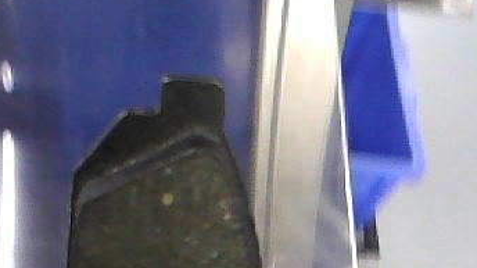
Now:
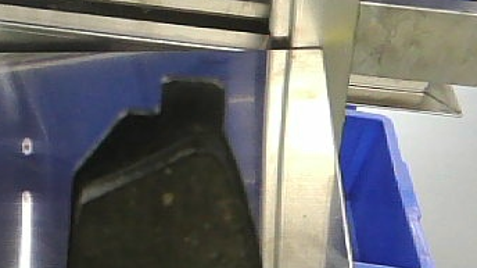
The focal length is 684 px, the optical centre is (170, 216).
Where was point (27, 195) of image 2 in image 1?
[8, 136]
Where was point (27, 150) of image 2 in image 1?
[6, 78]
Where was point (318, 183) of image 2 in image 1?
[321, 127]
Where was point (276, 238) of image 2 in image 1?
[276, 193]
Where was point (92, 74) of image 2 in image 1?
out of view
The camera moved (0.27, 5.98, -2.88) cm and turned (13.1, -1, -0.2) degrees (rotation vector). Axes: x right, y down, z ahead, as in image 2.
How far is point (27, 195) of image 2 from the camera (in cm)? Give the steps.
Match in image 1: (8, 136)
Lens distortion: small
Without the rotation = (8, 136) rotated by (-13.1, 1, 0.2) degrees = (21, 293)
Disparity in y = 293 - 195 = 98 px
Pixels from centre = 293 - 216 = 77 px
Depth = (focal length * move down - pixels from centre * move ahead) / disparity = (684 * 5.98 - 77 * (-2.88)) / 98 = (4090.32 - (-221.76)) / 98 = 4312.08 / 98 = 44.0 cm
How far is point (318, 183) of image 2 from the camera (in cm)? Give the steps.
Match in image 1: (321, 127)
Lens distortion: small
Without the rotation = (321, 127) rotated by (-13.1, 1, 0.2) degrees = (333, 285)
Disparity in y = 285 - 183 = 102 px
Pixels from centre = 285 - 216 = 69 px
Depth = (focal length * move down - pixels from centre * move ahead) / disparity = (684 * 5.98 - 69 * (-2.88)) / 102 = (4090.32 - (-198.72)) / 102 = 4289.04 / 102 = 42.0 cm
